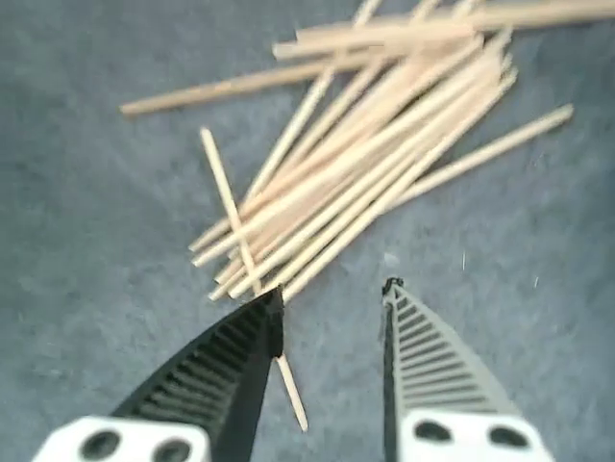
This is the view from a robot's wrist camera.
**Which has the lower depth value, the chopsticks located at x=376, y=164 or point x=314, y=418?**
The closer one is the chopsticks located at x=376, y=164.

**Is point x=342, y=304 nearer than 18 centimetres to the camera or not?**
no

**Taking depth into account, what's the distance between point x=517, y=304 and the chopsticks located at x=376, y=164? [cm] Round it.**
Best guess: 11 centimetres.

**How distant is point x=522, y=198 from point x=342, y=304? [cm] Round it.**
It comes to 11 centimetres.

